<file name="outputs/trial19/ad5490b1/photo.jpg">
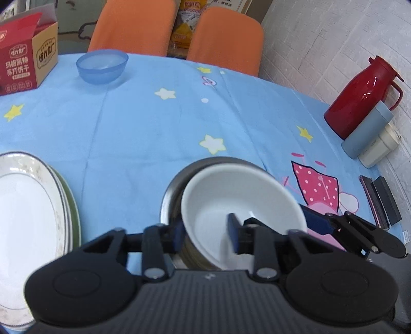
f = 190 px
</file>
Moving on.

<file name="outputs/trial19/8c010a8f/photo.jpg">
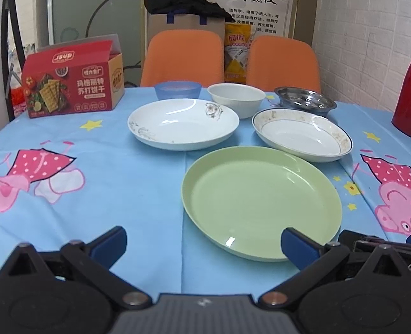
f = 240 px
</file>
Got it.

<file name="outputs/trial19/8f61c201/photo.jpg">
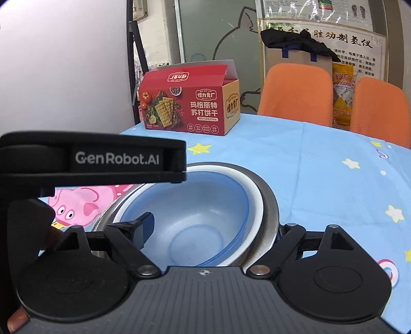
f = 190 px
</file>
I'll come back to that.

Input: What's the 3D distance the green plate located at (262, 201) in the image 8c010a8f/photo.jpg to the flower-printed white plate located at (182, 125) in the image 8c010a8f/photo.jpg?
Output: 215mm
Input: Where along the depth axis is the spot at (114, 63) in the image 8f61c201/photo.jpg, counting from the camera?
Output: 567mm
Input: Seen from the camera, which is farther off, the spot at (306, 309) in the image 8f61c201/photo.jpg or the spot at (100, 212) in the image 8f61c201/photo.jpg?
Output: The spot at (100, 212) in the image 8f61c201/photo.jpg
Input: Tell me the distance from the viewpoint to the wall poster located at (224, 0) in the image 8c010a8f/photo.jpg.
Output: 1178mm
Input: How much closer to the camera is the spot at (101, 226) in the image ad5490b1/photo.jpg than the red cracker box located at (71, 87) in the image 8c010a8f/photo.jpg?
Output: 270mm
